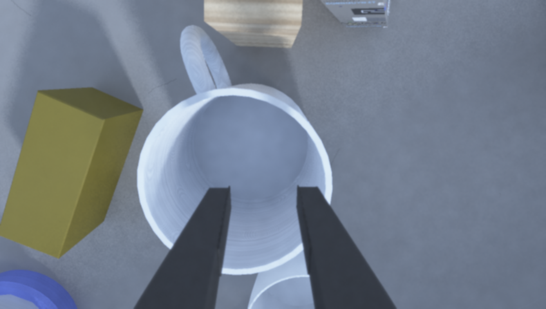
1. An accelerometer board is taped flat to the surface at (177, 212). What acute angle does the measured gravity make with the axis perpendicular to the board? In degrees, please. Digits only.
90
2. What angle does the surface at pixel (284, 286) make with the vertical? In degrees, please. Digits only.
90
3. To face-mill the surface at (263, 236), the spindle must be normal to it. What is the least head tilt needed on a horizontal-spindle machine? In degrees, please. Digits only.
0
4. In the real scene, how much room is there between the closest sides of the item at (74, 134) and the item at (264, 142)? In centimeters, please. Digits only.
3.9
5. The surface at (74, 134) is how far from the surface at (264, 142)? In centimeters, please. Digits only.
12.4
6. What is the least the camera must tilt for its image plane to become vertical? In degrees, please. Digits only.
77
